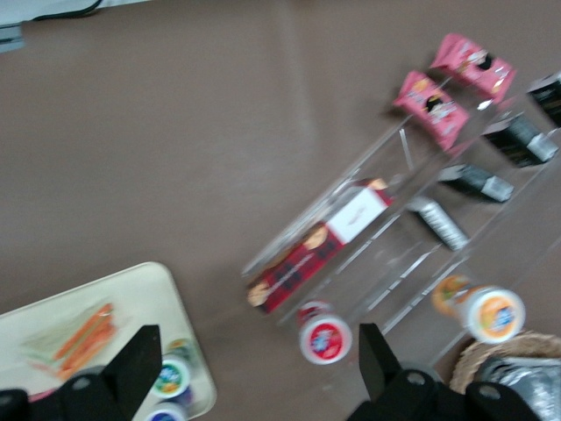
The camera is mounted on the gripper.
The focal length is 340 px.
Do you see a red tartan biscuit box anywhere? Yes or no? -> Yes
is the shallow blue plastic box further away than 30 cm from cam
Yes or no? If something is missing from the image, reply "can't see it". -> can't see it
